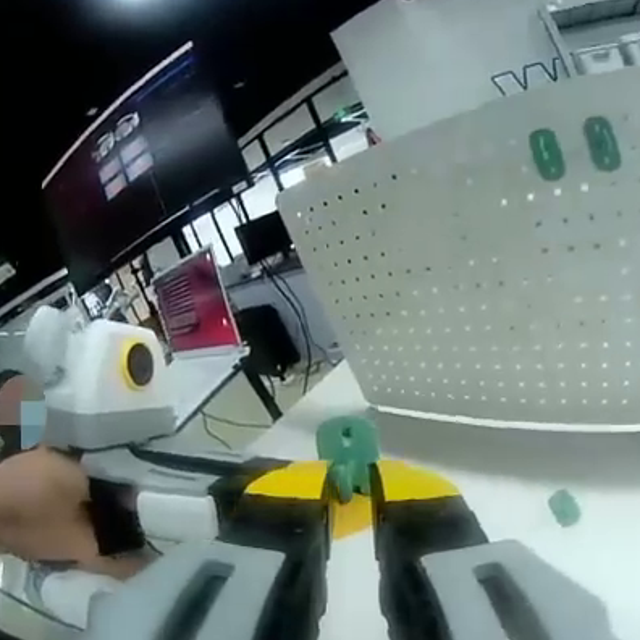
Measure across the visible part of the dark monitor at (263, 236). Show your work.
Real span ≈ 35.1 cm
Edge pixels: (256, 218), (271, 256)
Span in pixels = √((271 − 256)² + (256 − 218)²) = 41 px
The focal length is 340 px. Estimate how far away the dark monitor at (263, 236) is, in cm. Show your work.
Depth = focal length × real span ÷ span in pixels = 340 × 35.1 ÷ 41 = 291.1 cm
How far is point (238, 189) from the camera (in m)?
0.58
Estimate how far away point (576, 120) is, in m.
0.20
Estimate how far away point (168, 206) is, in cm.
60.3
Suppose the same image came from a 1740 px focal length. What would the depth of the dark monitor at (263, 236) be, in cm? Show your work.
Depth = focal length × real span ÷ span in pixels = 1740 × 35.1 ÷ 41 = 1489.6 cm
